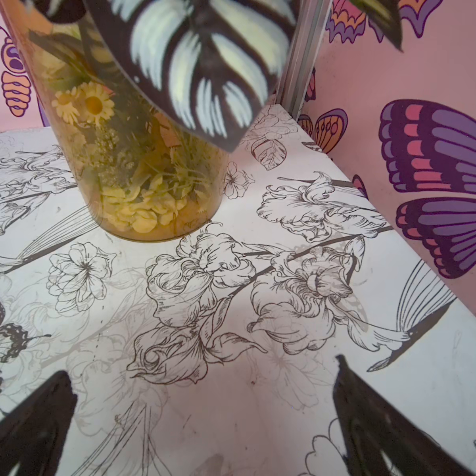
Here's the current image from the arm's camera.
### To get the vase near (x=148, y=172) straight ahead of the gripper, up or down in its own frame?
up

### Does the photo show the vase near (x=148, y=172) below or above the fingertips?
above

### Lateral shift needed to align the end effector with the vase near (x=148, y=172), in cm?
4 left

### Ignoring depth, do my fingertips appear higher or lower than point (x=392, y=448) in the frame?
higher

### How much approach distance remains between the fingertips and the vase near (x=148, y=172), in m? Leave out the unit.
0.14

